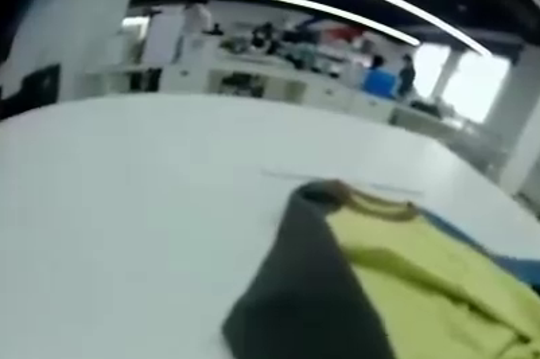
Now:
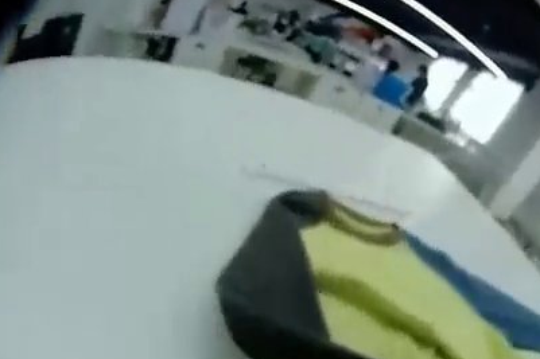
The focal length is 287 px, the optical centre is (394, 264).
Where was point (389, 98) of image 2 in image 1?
[380, 93]
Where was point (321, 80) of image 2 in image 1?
[309, 85]
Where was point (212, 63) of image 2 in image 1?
[198, 87]
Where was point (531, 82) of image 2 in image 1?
[516, 55]
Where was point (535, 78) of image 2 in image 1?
[519, 50]
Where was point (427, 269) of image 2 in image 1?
[447, 238]
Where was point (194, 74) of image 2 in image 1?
[187, 98]
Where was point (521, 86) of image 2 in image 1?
[507, 61]
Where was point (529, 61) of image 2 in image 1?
[510, 33]
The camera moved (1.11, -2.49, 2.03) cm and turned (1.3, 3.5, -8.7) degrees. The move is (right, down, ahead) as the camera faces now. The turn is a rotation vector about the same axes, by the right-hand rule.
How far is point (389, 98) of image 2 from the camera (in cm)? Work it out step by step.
Same point in image 1: (380, 93)
Lens distortion: too large to triangulate
Estimated depth: about 233.1 cm
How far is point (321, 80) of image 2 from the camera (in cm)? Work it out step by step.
Same point in image 1: (309, 85)
Lens distortion: too large to triangulate
Estimated depth: about 182.2 cm
